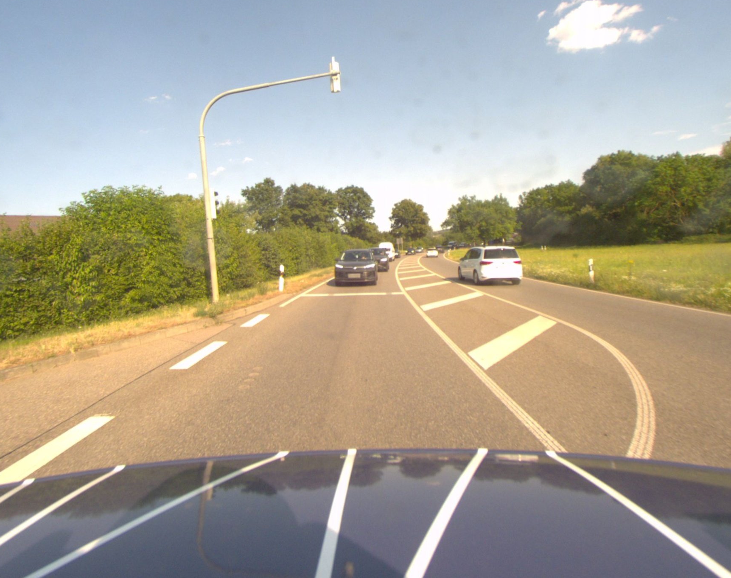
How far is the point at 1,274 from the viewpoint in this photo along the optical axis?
7.93m

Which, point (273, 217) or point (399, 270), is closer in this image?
point (399, 270)

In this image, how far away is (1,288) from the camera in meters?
7.95

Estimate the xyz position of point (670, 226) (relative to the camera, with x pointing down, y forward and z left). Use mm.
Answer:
(-9951, 61870, -47809)

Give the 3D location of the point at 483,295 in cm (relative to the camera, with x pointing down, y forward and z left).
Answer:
(18, 1378, -411)

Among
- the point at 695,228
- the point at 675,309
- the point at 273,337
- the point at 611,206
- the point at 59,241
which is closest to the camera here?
the point at 273,337

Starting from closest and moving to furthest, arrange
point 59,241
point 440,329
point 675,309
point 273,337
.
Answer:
point 273,337 → point 440,329 → point 59,241 → point 675,309

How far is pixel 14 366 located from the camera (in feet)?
19.3

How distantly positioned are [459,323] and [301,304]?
5.41 metres

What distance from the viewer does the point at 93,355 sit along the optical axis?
20.2 ft

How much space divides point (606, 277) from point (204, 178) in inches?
528

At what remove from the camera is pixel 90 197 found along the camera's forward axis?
9896mm

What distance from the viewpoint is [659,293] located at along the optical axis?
444 inches

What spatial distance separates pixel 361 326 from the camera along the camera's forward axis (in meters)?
8.61

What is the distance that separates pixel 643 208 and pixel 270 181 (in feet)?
231

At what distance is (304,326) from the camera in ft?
28.8

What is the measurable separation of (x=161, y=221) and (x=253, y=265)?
6456 millimetres

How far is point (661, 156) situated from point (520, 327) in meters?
77.8

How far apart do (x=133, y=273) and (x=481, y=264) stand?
11856mm

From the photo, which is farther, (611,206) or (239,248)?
(611,206)

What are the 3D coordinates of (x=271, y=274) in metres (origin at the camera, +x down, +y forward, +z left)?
(-0.86, 21.70, 5.37)

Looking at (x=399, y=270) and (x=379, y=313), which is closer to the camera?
(x=379, y=313)

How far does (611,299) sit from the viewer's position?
12.2 meters
